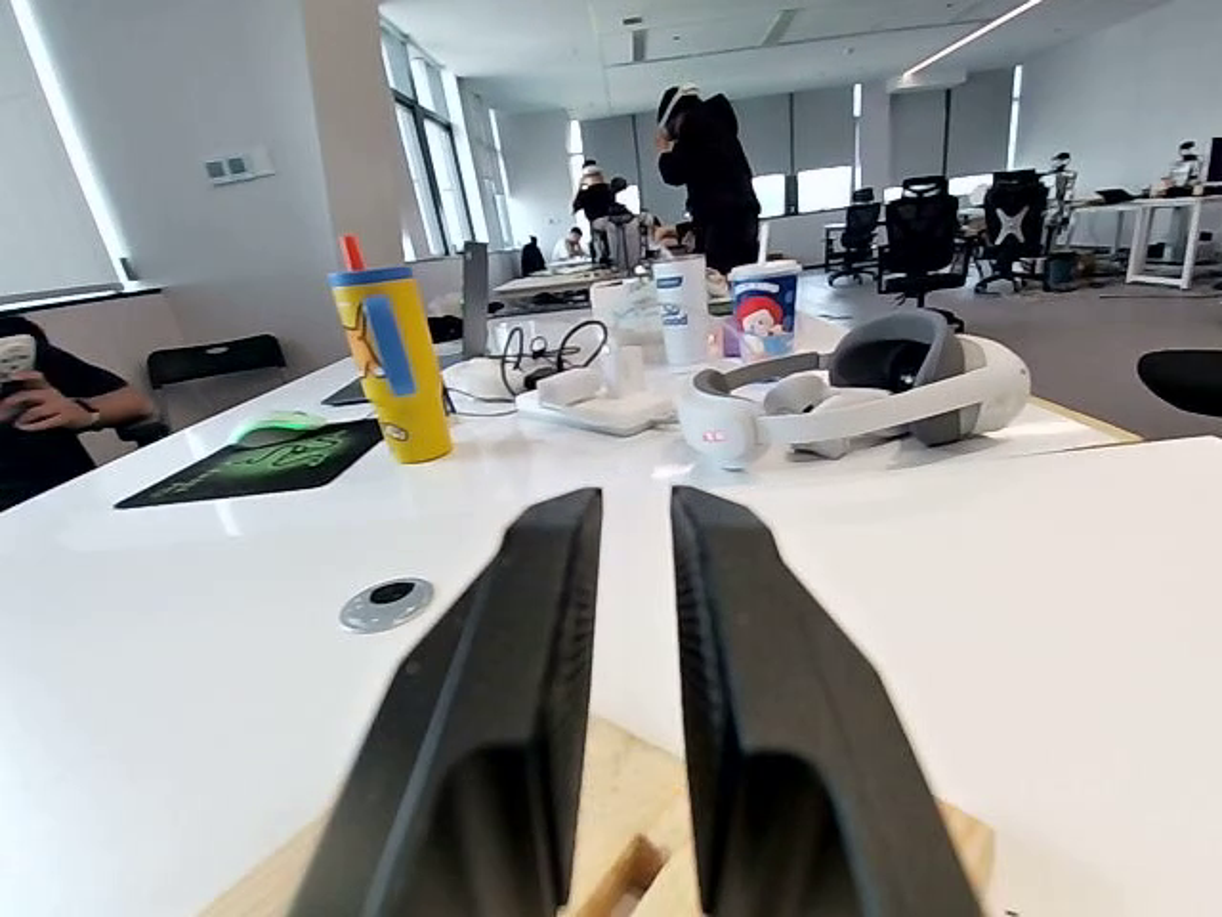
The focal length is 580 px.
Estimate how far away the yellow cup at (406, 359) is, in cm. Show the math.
Real size ≈ 7.7 cm
Edge pixels: (362, 372), (434, 352)
Apparent size = √((434 − 362)² + (372 − 352)²) = 75 px
Distance = focal length × real size ÷ apparent size = 580 × 7.7 ÷ 75 = 59.5 cm
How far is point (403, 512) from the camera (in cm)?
52.1
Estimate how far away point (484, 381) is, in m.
0.884
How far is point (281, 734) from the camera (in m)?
0.278
